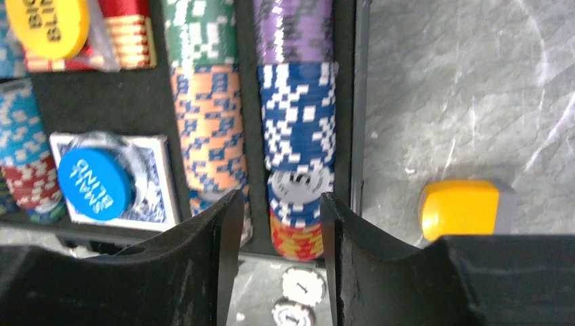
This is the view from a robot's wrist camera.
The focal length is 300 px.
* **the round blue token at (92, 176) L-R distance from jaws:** Left: 0.118 m.
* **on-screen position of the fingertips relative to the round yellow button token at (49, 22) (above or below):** Below.
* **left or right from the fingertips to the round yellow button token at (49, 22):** Left.
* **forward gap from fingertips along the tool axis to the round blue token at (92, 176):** 0.026 m.
